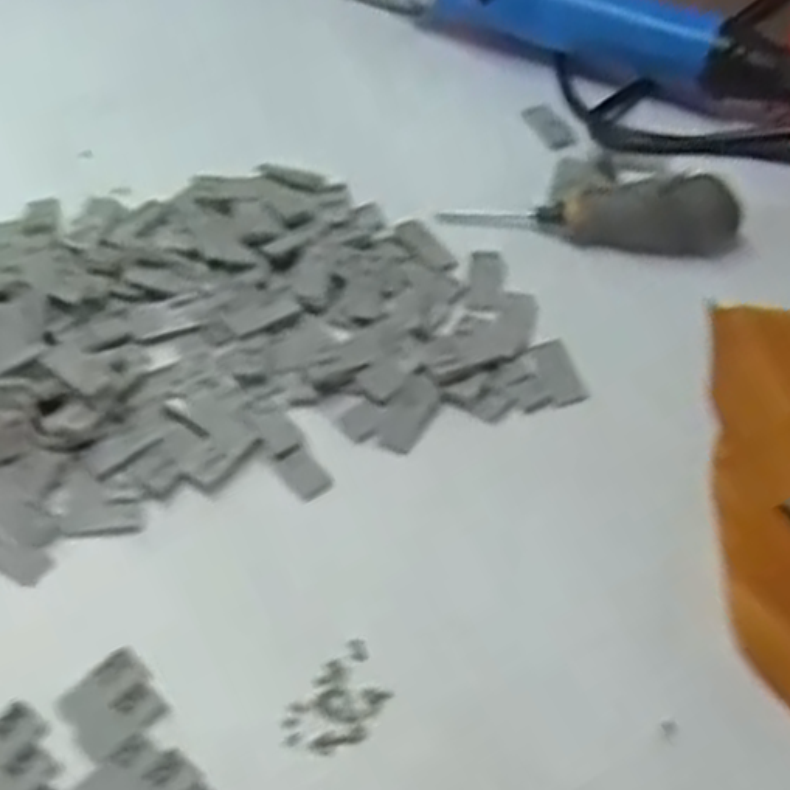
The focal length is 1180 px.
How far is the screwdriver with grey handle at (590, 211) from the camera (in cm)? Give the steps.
Opposite edges: (442, 222), (738, 201)
Physical span ≈ 12.1 cm
Apparent span = √((738 - 442)² + (222 - 201)²) = 297 px
Distance from the camera = focal length × physical span / apparent span = 1180 × 12.1 / 297 = 48.1 cm
